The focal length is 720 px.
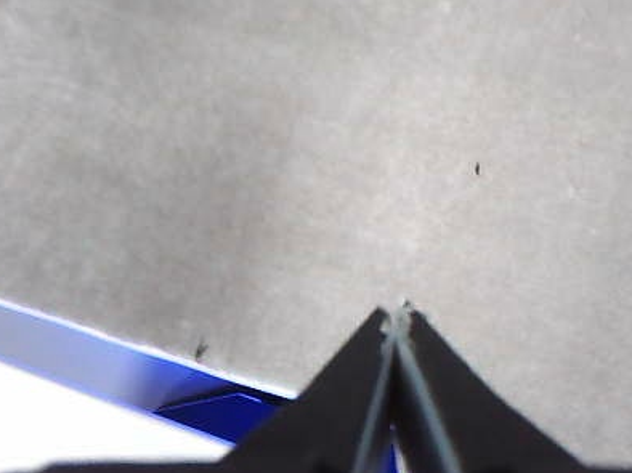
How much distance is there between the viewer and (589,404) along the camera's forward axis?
0.313m

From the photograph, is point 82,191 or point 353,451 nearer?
point 353,451

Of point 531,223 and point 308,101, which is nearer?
point 531,223

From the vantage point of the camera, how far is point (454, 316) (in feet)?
1.111

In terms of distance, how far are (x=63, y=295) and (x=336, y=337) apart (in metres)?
0.146

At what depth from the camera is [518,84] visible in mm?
358

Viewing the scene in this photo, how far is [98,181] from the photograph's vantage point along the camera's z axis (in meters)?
0.408

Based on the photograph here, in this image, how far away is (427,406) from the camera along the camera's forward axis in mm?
93

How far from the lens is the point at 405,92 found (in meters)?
0.374

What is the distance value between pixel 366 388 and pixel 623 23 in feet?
1.056

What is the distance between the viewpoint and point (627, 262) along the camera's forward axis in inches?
12.69

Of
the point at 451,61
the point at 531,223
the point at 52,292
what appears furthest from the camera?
the point at 52,292

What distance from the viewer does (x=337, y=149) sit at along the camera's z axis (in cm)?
37.6

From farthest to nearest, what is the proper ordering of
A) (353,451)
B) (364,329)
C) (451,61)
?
(451,61) → (364,329) → (353,451)

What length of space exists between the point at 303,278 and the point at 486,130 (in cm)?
11.8

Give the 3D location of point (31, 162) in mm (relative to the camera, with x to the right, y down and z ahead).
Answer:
(-156, -42, 423)

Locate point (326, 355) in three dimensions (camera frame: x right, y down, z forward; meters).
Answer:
(0.005, 0.056, 0.351)

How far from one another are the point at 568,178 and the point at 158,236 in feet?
0.695

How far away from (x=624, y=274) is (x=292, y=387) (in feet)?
0.537

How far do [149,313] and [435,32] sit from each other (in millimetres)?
208

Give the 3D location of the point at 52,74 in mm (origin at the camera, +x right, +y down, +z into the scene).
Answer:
(-151, -94, 435)

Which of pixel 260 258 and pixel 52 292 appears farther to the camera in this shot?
pixel 52 292

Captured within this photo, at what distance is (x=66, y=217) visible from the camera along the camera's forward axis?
0.407 m
